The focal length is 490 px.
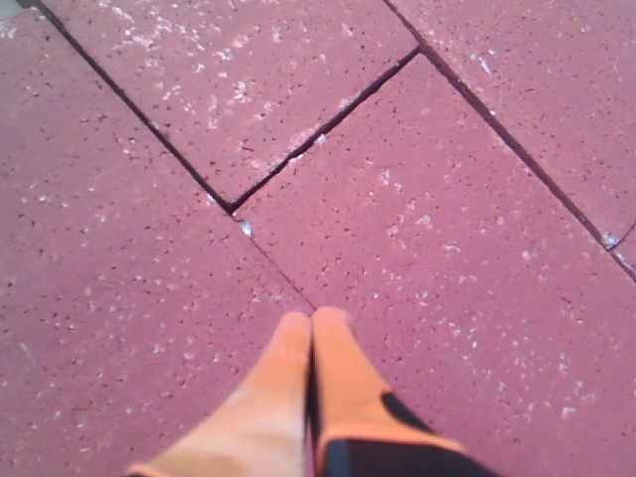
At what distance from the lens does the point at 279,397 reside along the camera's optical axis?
0.079m

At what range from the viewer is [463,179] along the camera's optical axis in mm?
218

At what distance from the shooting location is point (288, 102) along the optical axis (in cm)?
20.8

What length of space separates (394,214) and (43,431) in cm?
15.1

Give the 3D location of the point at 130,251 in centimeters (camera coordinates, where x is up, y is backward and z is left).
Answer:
(-1.3, -18.3, 6.9)

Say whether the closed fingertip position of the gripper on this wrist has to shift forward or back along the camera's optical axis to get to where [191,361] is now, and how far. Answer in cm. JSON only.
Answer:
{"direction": "forward", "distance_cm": 5.9}

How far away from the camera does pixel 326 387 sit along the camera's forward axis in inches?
3.30

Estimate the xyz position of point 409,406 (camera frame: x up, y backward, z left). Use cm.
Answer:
(-7.4, -19.1, -3.6)

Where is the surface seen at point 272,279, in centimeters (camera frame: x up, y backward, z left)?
(-2.4, -19.1, 1.7)

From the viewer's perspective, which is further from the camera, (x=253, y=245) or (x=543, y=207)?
(x=543, y=207)

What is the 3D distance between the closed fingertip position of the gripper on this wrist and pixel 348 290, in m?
0.078

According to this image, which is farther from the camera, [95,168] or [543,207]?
[543,207]

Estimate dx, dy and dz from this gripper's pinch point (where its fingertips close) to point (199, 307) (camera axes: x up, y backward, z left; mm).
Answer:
(-2, -63, 43)

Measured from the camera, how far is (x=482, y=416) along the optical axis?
7.72 inches

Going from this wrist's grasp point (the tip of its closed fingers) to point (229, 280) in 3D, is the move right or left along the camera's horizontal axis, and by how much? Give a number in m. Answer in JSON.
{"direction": "left", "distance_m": 0.033}

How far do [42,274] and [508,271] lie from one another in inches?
7.23

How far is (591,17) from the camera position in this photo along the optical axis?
0.251 metres

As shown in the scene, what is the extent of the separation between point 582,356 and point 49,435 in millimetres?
208

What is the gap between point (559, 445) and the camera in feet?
0.656

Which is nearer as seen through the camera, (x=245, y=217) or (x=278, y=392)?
(x=278, y=392)

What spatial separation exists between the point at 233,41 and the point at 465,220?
126mm

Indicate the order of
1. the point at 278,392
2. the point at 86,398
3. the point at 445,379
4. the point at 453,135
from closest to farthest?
the point at 278,392, the point at 86,398, the point at 445,379, the point at 453,135

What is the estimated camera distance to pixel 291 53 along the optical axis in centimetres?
21.3

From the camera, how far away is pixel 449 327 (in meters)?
0.202

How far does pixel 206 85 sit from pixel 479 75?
12.5 centimetres

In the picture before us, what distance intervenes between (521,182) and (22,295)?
20.6cm

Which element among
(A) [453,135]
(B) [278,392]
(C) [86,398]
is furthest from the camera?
(A) [453,135]
